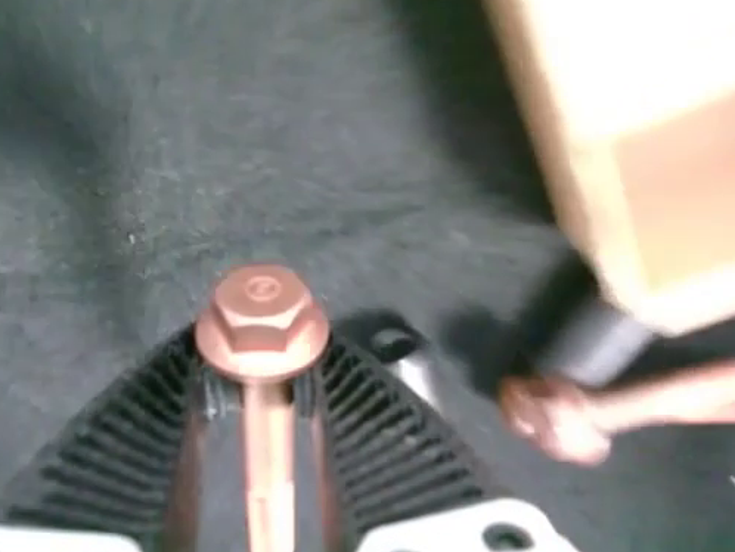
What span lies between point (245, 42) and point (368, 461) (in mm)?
85

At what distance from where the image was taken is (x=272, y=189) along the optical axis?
0.145 m

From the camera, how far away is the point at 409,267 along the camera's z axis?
0.517 feet

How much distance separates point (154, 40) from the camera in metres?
0.128

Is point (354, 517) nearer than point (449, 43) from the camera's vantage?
Yes

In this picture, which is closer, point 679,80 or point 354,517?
point 354,517

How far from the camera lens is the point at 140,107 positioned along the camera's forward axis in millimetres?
133

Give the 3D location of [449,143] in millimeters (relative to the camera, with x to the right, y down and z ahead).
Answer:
(18, -29, 145)

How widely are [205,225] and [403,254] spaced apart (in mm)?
46

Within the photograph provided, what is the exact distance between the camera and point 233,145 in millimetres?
139

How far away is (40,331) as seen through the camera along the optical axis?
0.514 ft

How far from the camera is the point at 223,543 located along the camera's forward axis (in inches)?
8.04

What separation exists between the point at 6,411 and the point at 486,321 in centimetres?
12.3

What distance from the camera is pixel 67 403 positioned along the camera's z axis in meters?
0.167

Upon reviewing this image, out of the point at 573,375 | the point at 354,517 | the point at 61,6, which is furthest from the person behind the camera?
the point at 573,375

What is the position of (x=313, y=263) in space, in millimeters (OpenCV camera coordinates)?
(-13, -3, 155)

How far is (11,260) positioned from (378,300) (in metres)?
0.085
